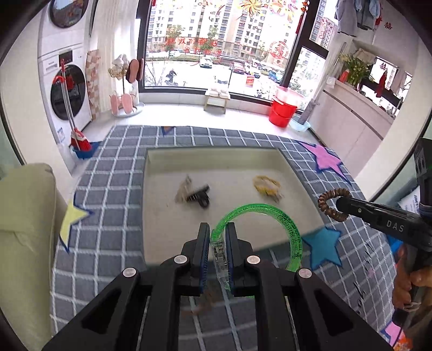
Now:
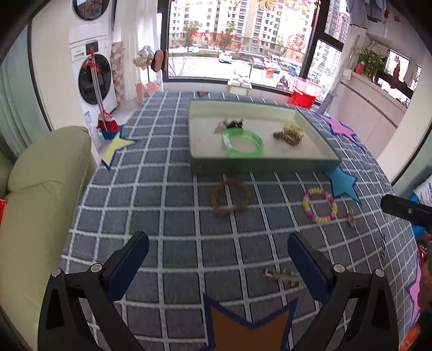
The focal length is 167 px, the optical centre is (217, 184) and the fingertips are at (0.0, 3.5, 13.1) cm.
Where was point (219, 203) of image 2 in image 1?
[180, 305]
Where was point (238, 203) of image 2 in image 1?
[202, 303]
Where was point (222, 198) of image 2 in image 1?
[184, 300]
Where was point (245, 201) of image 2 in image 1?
[209, 301]
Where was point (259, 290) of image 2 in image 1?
out of view
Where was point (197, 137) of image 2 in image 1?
[155, 207]
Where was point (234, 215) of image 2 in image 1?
[198, 316]
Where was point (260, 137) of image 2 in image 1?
[232, 199]
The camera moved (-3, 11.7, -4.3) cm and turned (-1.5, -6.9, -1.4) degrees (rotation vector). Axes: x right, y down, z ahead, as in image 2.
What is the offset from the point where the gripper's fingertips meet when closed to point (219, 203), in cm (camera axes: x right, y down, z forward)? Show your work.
Match in image 1: (180, 305)
Lens distortion: too large to triangulate
Estimated depth ≈ 21.3 cm
Right of the camera = (x - centre x) * depth / focal length = (219 - 217) * 21.3 / 167 = 0.3 cm
Down from the camera = (y - centre y) * depth / focal length = (203 - 184) * 21.3 / 167 = 2.4 cm
From the fingertips = (right, down, depth) - fingertips = (0.3, 2.4, 21.3) - (0.0, 3.5, 13.1) = (0.3, -1.1, 8.2) cm
Would the fingertips close on that exact spot? no
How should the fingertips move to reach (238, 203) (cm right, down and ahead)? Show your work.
Match in image 1: (202, 303)
Lens distortion: too large to triangulate
Estimated depth ≈ 21.6 cm
Right of the camera = (x - centre x) * depth / focal length = (238 - 217) * 21.6 / 167 = 2.7 cm
Down from the camera = (y - centre y) * depth / focal length = (203 - 184) * 21.6 / 167 = 2.5 cm
From the fingertips = (right, down, depth) - fingertips = (2.7, 2.5, 21.6) - (0.0, 3.5, 13.1) = (2.7, -1.0, 8.5) cm
Would the fingertips close on that exact spot? no
